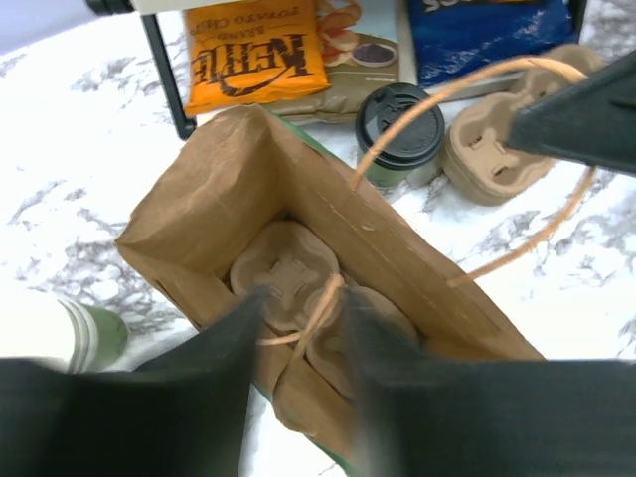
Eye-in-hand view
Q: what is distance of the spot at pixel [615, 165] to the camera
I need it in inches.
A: About 5.8 inches.
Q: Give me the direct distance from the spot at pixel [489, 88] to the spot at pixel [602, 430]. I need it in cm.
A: Roughly 55.0 centimetres.
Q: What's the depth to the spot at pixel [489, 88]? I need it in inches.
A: I'd estimate 19.6 inches.
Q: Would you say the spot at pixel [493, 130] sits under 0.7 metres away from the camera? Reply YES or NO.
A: YES
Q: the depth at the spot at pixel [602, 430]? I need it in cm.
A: 3.0 centimetres, roughly.
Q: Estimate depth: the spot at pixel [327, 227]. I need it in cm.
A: The camera is 34.8 centimetres from the spot at pixel [327, 227].
